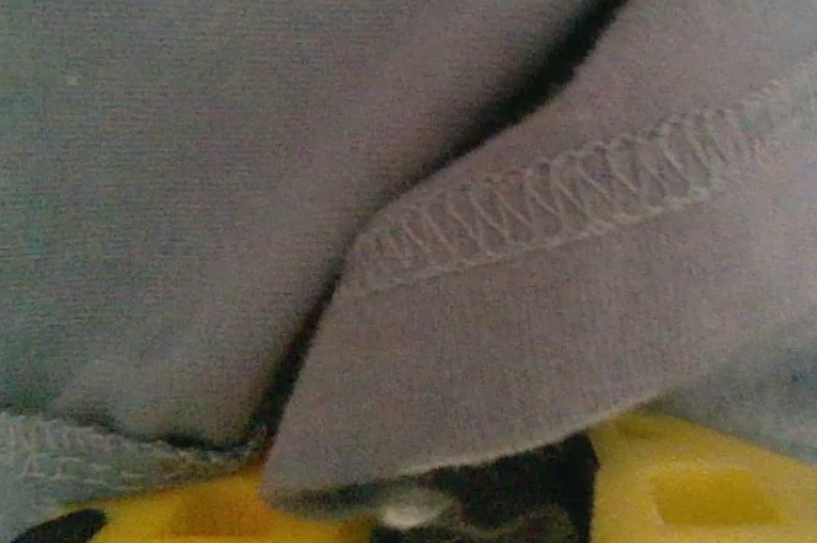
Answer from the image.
(1) From the camera's perspective, if the gripper moves sideways to knock the stitched hem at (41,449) aside, is the gripper side closest to the stitched hem its left or right?
Solution: left
(2) If the stitched hem were pushed to the right in the image, would it end up nearer the photo's centre?
Solution: yes
